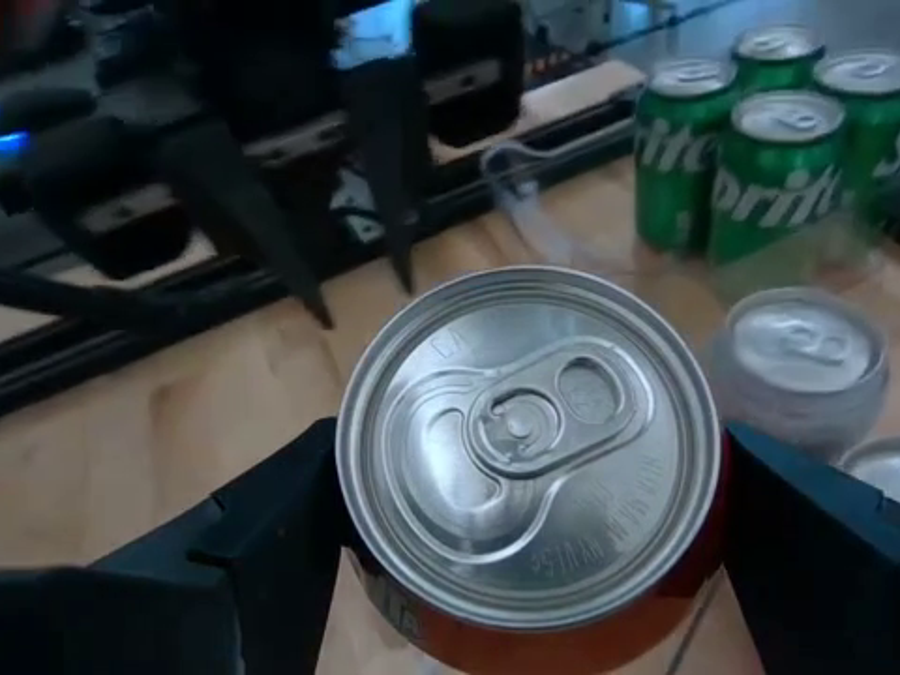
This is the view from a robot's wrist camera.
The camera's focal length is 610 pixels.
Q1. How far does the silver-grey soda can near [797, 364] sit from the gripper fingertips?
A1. Around 0.164 metres

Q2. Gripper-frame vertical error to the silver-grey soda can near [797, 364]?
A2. Down by 0.033 metres

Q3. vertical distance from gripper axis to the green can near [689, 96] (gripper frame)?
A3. Up by 0.064 metres

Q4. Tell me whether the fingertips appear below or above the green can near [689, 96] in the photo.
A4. Below

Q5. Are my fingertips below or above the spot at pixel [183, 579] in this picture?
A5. Above

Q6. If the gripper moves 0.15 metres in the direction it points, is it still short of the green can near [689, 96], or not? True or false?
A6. True

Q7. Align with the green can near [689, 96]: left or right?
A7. Right

